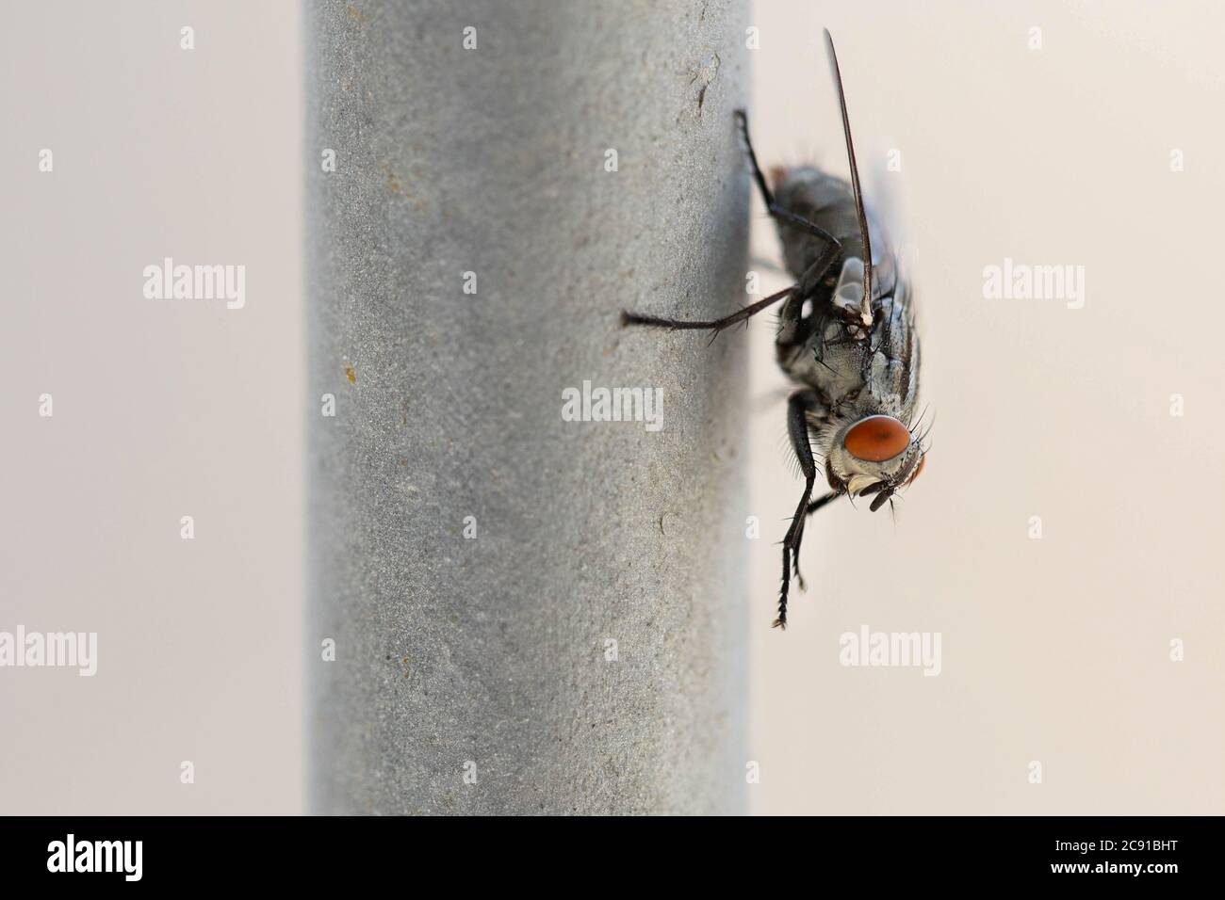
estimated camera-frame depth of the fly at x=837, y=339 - 4.0 cm
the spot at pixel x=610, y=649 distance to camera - 3.6 cm
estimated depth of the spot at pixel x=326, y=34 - 3.5 cm
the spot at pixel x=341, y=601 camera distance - 3.8 cm
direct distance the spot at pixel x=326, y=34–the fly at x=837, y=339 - 1.5 cm
